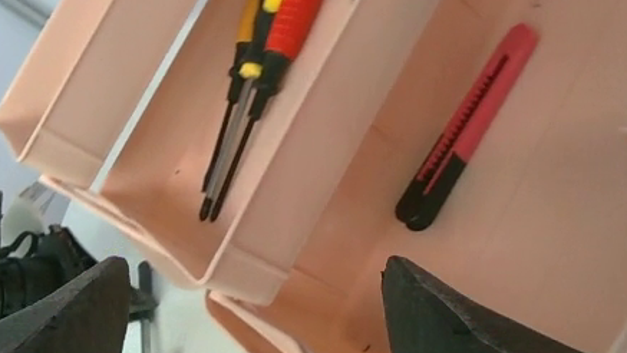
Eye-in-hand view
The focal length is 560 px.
The toolbox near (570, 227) is positioned to the gripper's right.
The estimated depth of the toolbox from the camera is 31.0 cm.
